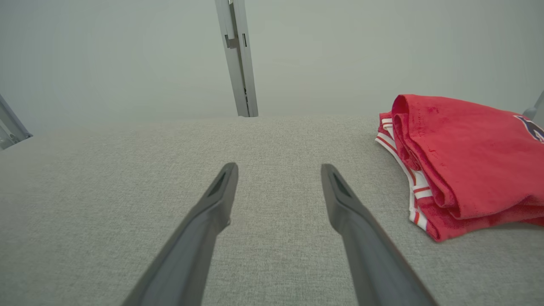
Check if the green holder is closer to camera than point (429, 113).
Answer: I can't find the green holder in this picture.
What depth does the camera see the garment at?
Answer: 200 millimetres
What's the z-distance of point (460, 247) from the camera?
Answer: 180 millimetres
